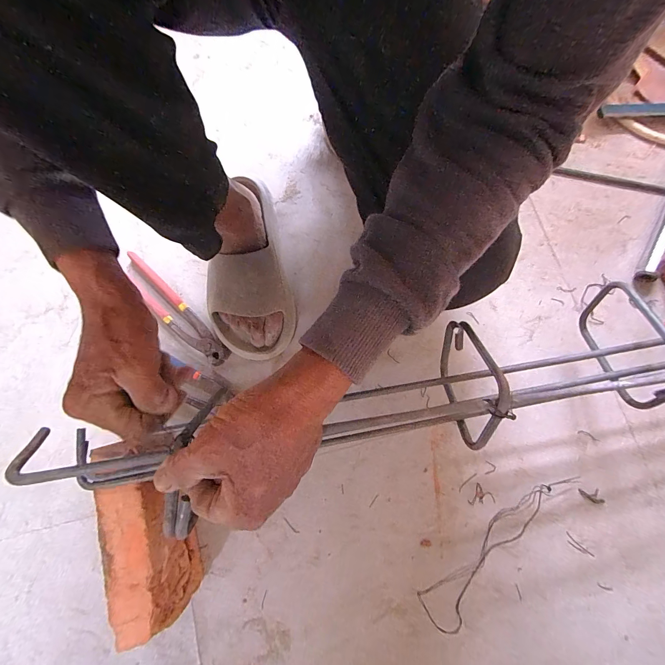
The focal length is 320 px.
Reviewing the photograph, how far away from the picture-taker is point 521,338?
0.453 meters

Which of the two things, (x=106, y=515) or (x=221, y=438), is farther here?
(x=106, y=515)

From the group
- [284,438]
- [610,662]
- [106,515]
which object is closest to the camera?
[284,438]

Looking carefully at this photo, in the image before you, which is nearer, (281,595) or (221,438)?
(221,438)

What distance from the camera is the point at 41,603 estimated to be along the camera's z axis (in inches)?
15.52

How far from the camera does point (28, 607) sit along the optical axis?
394 mm

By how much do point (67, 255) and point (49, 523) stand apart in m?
0.392

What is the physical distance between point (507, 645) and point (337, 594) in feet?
0.668

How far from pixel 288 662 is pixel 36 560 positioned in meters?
0.343

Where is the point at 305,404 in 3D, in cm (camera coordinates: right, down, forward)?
(-1.5, 4.1, 18.1)

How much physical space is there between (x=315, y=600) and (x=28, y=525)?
1.264ft

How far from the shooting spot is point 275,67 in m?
0.557

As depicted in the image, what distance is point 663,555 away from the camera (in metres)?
0.386

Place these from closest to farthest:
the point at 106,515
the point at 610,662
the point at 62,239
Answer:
1. the point at 62,239
2. the point at 106,515
3. the point at 610,662

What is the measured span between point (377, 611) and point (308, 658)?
0.318 ft

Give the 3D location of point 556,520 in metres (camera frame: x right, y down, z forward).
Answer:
(0.284, 0.239, 0.401)

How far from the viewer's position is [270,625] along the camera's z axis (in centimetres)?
38.1

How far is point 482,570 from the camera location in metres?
0.389

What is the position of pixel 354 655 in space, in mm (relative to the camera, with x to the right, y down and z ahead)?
(26, 380, 372)

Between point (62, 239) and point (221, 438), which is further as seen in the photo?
point (62, 239)

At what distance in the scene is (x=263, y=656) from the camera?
375 mm

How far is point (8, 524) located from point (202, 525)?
25.7 cm

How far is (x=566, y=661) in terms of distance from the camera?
36.4 cm
